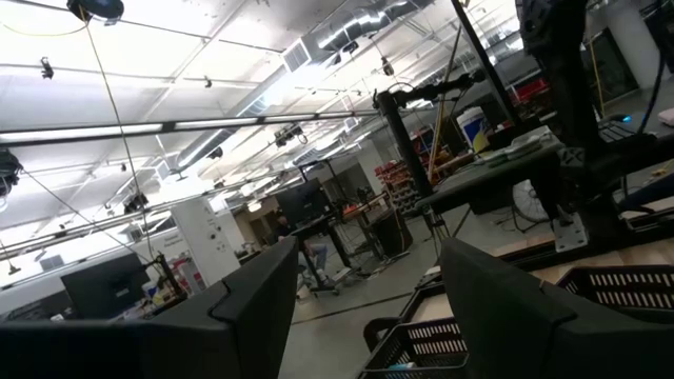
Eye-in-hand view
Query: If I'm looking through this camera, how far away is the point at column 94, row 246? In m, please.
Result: 4.52 m.
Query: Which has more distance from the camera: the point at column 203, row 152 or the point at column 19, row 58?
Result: The point at column 203, row 152.
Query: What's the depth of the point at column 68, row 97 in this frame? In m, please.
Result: 3.16 m.
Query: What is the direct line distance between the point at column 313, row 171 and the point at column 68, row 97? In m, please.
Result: 2.96 m.
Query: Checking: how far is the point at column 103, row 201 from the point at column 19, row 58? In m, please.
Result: 2.60 m.
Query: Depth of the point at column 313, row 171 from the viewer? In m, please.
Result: 5.13 m.
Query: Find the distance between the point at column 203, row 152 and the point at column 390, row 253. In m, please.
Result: 3.03 m.
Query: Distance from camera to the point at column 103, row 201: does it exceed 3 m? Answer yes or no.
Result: Yes.
